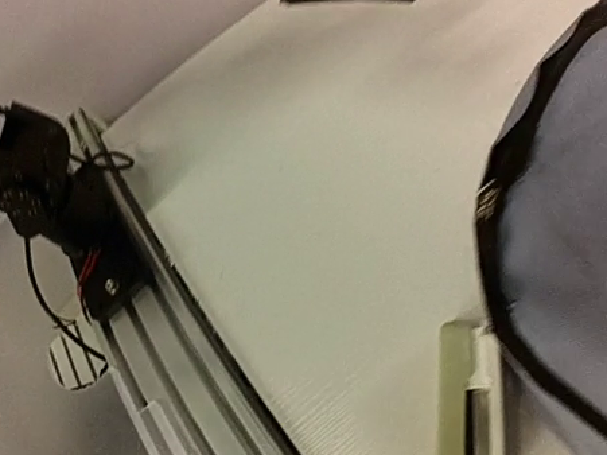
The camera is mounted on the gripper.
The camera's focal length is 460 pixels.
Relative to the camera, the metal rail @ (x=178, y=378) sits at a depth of 33.2 centimeters.
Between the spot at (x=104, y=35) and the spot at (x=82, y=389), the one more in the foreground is the spot at (x=82, y=389).
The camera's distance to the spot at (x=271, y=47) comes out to 50.0 centimeters.
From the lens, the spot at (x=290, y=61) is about 47.8 centimeters away.
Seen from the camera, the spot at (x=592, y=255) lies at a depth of 19.2 centimeters.
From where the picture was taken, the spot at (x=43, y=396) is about 37.0 centimeters away.
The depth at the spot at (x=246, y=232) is 38.7 centimeters.
